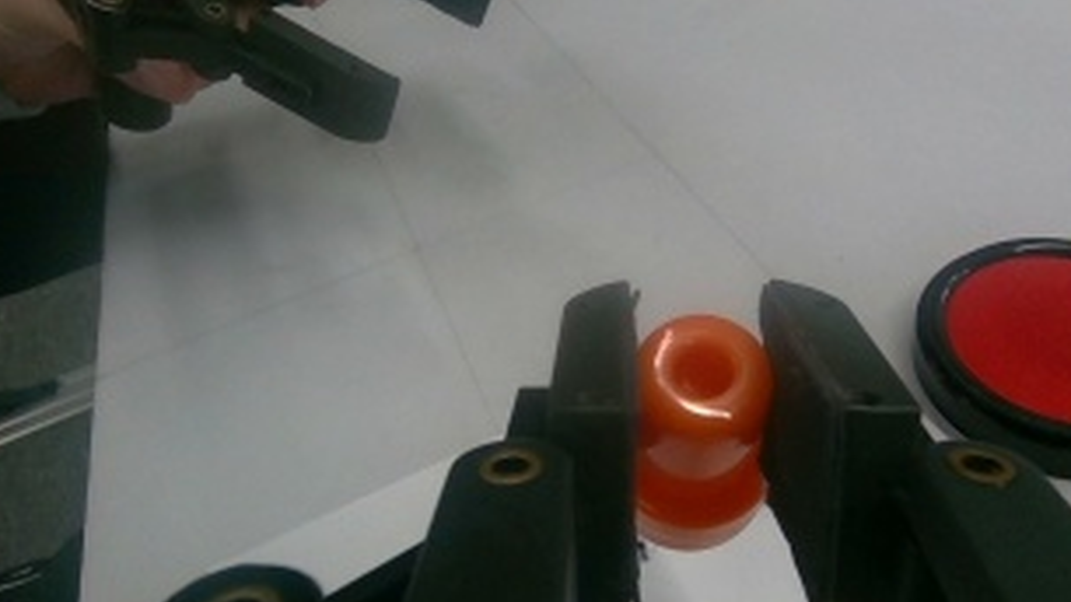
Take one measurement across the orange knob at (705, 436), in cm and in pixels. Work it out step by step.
True span ~ 3.0 cm
Endpoints: (705, 316), (705, 547)
Apparent span = 547 - 316 = 231 px
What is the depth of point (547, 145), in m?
0.30
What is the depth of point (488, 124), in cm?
31.3
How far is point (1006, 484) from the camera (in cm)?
6.7
